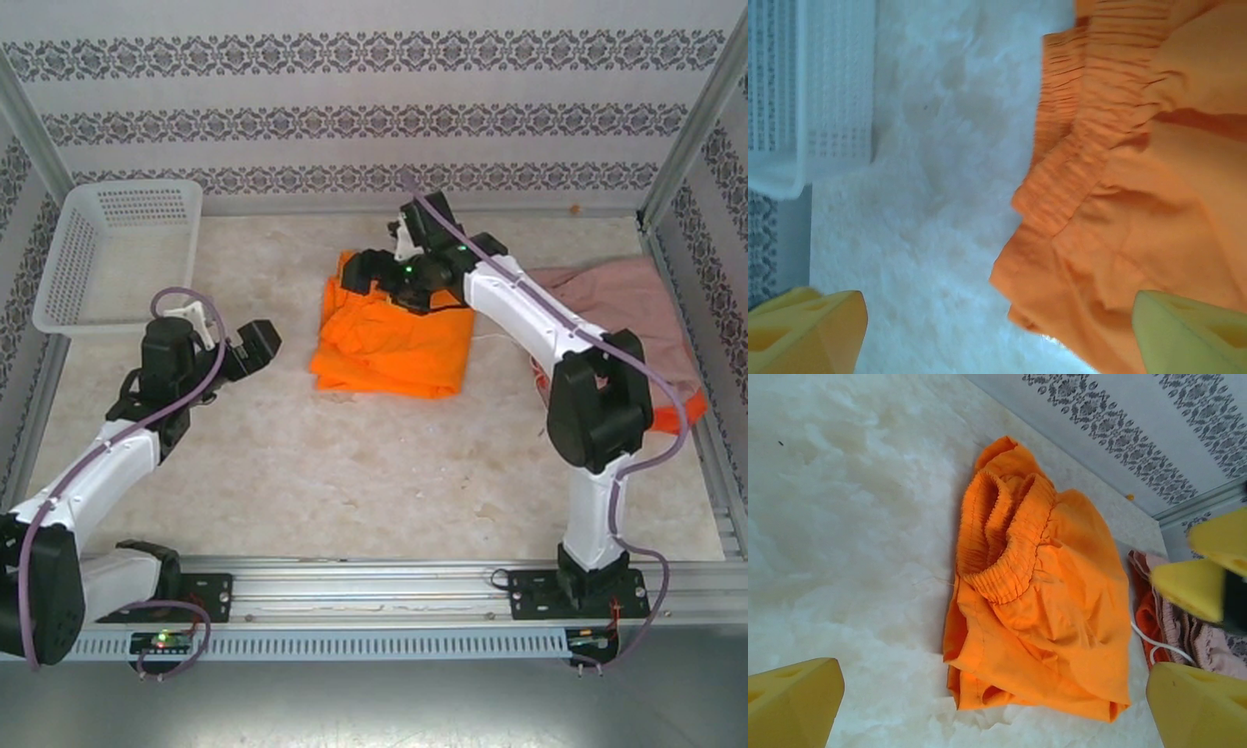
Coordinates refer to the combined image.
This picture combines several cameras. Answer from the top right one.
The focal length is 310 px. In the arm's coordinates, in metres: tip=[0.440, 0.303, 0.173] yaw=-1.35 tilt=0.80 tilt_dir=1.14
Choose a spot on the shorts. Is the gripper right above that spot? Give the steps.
Shorts: pixel (1138, 195)
Going straight down, the gripper lands at: (1116, 250)
Offset right in the picture ~ 0.012 m
Offset up in the picture ~ 0.031 m
Picture right, in the arm's axes = (cos(yaw), sin(yaw)) = (cos(-1.35), sin(-1.35)) = (0.219, -0.976)
Picture up, in the arm's axes = (-sin(yaw), cos(yaw)) = (0.976, 0.219)
Move = offset right * picture right + offset up * picture up = 0.012 * (0.219, -0.976) + 0.031 * (0.976, 0.219) = (0.033, -0.005) m
Goal = tip + move = (0.440, 0.303) + (0.033, -0.005) = (0.473, 0.298) m
Distance to move = sqrt(0.033**2 + (-0.005)**2) = 0.033 m
Lined up (within 0.02 m)? 0.033 >= 0.02, so no
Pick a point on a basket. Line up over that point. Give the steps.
Basket: pixel (811, 85)
Going straight down, the gripper lands at: (1116, 250)
Offset right in the picture ~ -0.297 m
Offset up in the picture ~ 0.149 m
Picture right, in the arm's axes = (cos(yaw), sin(yaw)) = (cos(-1.35), sin(-1.35)) = (0.219, -0.976)
Picture up, in the arm's axes = (-sin(yaw), cos(yaw)) = (0.976, 0.219)
Move = offset right * picture right + offset up * picture up = -0.297 * (0.219, -0.976) + 0.149 * (0.976, 0.219) = (0.080, 0.323) m
Goal = tip + move = (0.440, 0.303) + (0.080, 0.323) = (0.520, 0.626) m
Distance to move = sqrt(0.080**2 + 0.323**2) = 0.333 m
Lined up before moving (within 0.02 m)? 0.333 >= 0.02, so no
